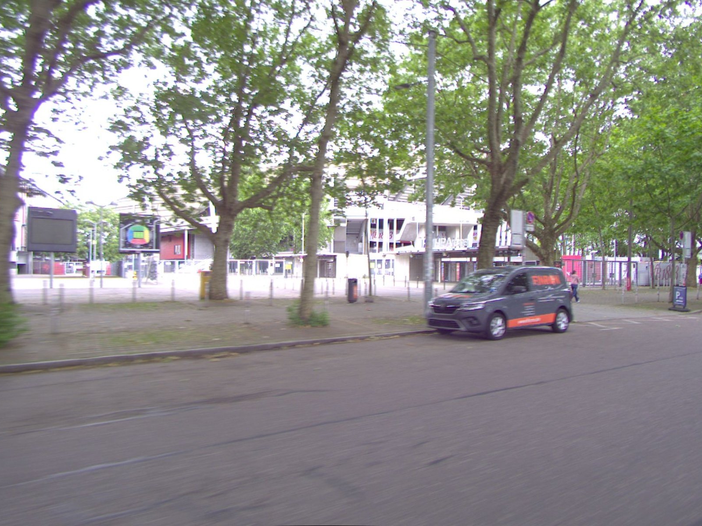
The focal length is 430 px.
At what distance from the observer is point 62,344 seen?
8377 millimetres

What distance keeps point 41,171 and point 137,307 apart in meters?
7.02

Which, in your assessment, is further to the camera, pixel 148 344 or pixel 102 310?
pixel 102 310

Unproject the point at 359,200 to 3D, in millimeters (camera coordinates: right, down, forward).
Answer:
(494, -3440, 24849)

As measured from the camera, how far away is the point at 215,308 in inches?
591

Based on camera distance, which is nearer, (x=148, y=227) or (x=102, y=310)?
(x=102, y=310)

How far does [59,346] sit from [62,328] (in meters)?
2.16

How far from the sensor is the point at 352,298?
19467 millimetres

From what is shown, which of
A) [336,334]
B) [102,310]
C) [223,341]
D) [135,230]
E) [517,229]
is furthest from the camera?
[135,230]

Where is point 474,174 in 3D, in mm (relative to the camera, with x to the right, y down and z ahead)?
(8265, -5735, 29583)

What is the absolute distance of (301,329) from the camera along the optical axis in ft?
35.7

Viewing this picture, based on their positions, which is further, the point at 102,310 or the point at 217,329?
the point at 102,310

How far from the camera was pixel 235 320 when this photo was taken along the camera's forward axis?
1223cm

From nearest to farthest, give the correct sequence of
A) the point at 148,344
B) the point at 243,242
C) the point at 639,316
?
the point at 148,344 → the point at 639,316 → the point at 243,242

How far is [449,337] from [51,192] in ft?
50.7

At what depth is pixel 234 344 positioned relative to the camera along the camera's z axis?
9002 mm

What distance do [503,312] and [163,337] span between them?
26.3ft

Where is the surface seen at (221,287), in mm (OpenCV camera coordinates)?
(-5314, 966, 17409)

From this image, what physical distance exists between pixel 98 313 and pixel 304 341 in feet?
24.8

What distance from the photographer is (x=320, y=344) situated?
31.0 ft

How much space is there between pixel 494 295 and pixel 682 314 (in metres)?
10.5

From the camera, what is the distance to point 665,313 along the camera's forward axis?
17523 millimetres

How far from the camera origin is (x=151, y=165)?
66.7ft
